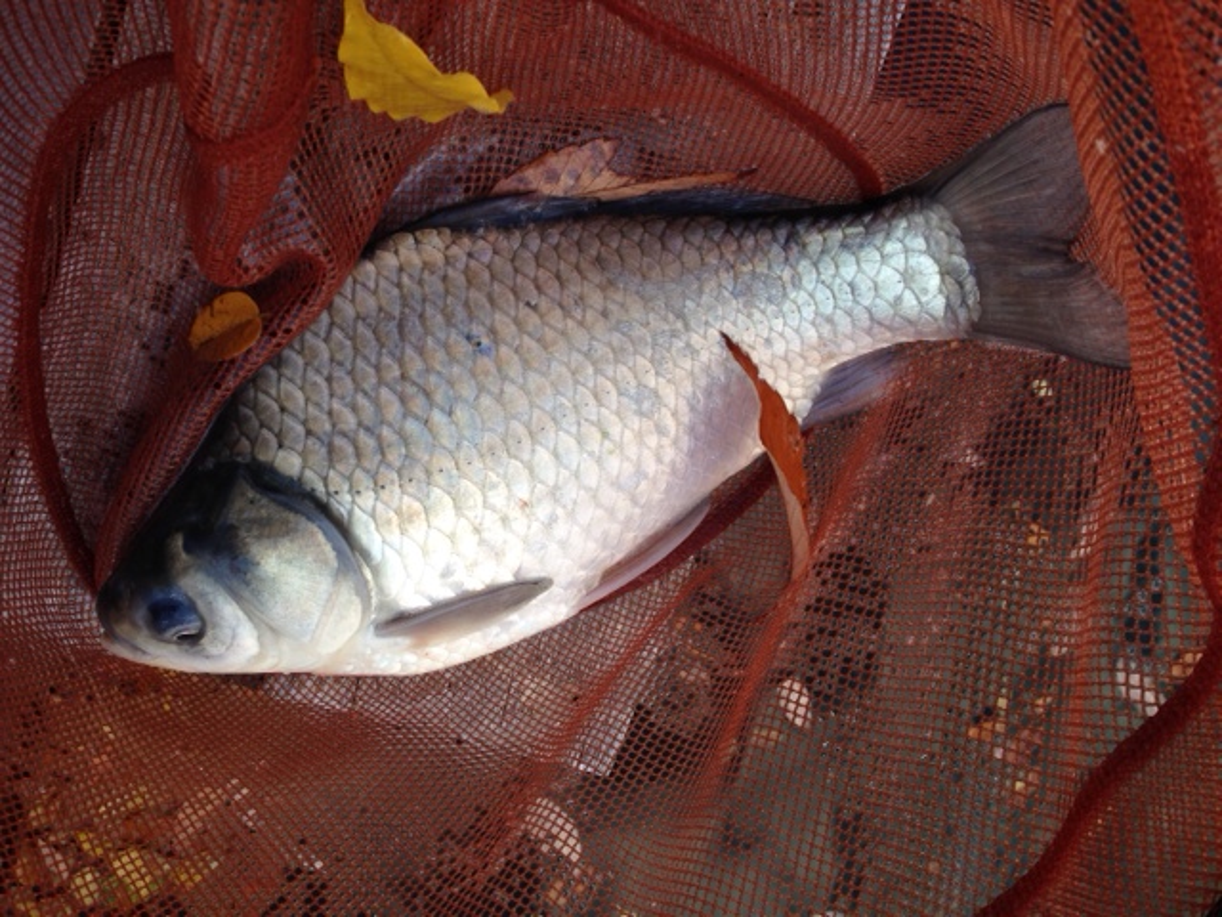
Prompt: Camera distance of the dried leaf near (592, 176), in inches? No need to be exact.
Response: 16 inches

